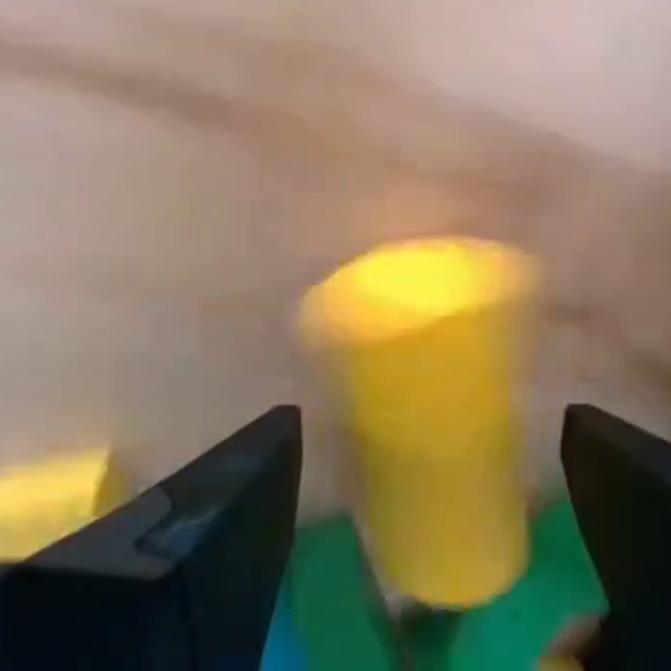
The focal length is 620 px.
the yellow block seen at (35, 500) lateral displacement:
2.8in to the left.
